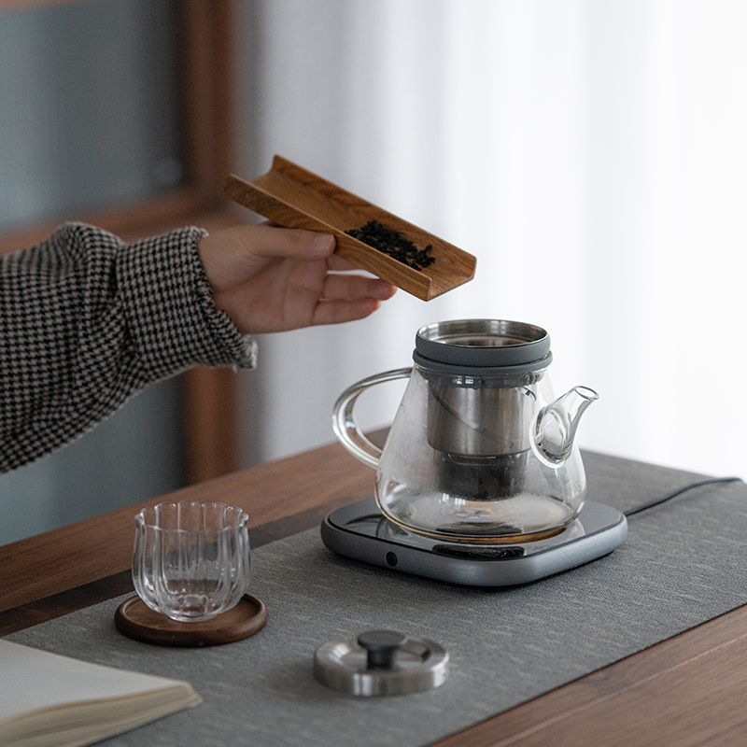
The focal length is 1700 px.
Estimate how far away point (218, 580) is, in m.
1.028
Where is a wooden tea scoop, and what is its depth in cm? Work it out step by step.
Position in the image: (344, 216)
Edge pixels: (230, 175), (471, 279)
Size in the image = √((471 − 230)² + (279 − 175)²) = 262 px
Physical size ≈ 19.3 cm
Distance = focal length × physical size ÷ size in the image = 1700 × 19.3 ÷ 262 = 125.2 cm
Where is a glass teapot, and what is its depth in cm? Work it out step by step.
Position in the image: (476, 437)
Edge pixels: (409, 368), (562, 528)
Size in the image = √((562 − 409)² + (528 − 368)²) = 221 px
Physical size ≈ 14.3 cm
Distance = focal length × physical size ÷ size in the image = 1700 × 14.3 ÷ 221 = 110.0 cm
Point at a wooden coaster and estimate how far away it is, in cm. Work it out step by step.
Position in the image: (194, 631)
Edge pixels: (116, 624), (265, 624)
Size in the image = 265 − 116 = 149 px
Physical size ≈ 9.0 cm
Distance = focal length × physical size ÷ size in the image = 1700 × 9.0 ÷ 149 = 102.7 cm
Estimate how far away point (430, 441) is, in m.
1.093
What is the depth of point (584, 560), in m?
1.117
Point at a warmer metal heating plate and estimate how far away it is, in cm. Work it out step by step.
Position in the image: (472, 558)
Edge pixels: (324, 542), (615, 547)
Size in the image = √((615 − 324)² + (547 − 542)²) = 291 px
Physical size ≈ 19.0 cm
Distance = focal length × physical size ÷ size in the image = 1700 × 19.0 ÷ 291 = 111.0 cm
